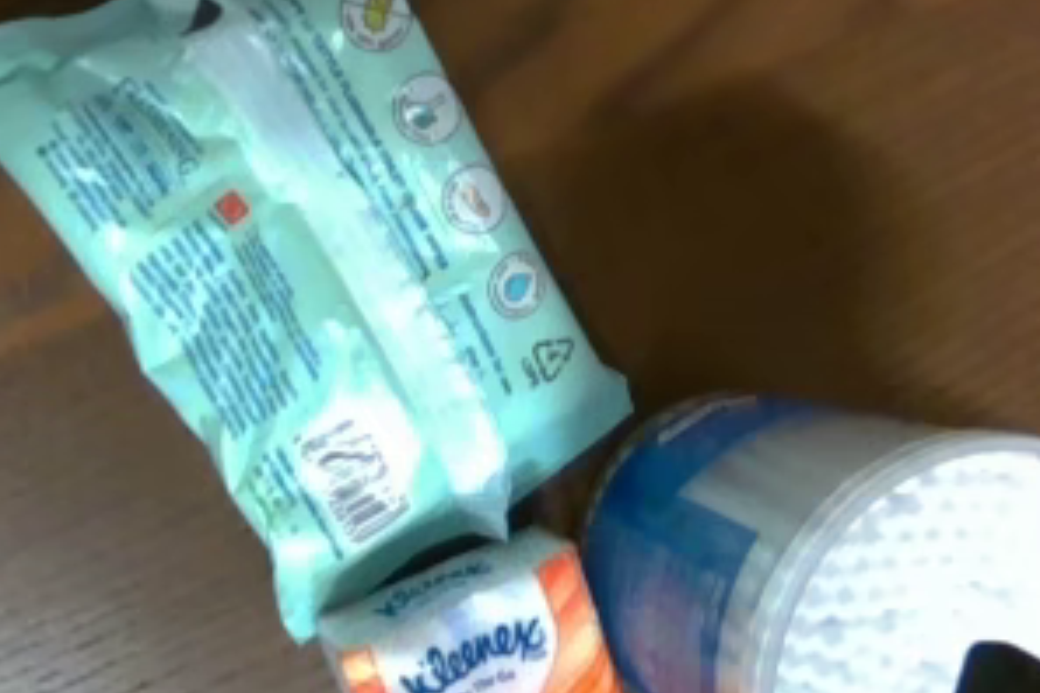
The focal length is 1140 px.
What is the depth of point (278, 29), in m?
0.196
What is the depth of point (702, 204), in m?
0.248
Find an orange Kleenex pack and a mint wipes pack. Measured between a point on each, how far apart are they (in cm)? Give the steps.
Orange Kleenex pack: at (470, 645), depth ~ 21.5 cm
Mint wipes pack: at (218, 120), depth ~ 20.1 cm
Gap in the image plane ~ 10.7 cm
Depth gap = 21.5 - 20.1 = 1.4 cm
Total distance = sqrt(gap in the image plane**2 + depth gap**2) = sqrt(10.7**2 + 1.4**2) = 10.8 cm
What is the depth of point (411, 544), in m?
0.228
